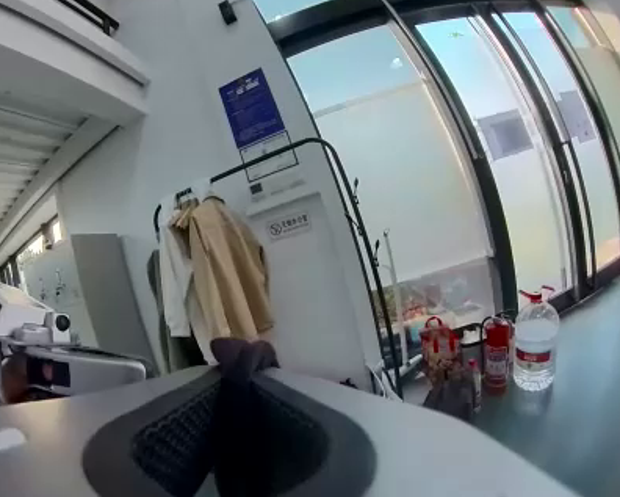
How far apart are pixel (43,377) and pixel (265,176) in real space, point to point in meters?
about 1.32 m
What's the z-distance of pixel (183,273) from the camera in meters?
about 0.90 m
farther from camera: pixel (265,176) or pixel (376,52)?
pixel (376,52)
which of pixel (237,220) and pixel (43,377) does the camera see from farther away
pixel (237,220)
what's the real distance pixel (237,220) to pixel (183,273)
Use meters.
about 0.47 m
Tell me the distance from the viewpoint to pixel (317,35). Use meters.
about 1.52 m
